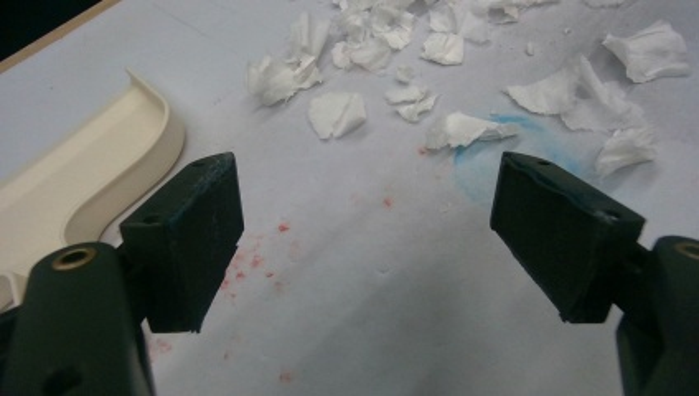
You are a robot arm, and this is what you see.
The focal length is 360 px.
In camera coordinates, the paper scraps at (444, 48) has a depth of 19.0 centimetres.
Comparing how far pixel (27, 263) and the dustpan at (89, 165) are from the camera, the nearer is pixel (27, 263).
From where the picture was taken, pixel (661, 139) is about 13.5 centimetres away.
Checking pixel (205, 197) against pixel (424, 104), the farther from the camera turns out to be pixel (424, 104).
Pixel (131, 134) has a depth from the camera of 21.4 centimetres.
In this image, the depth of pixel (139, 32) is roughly 29.6 centimetres.
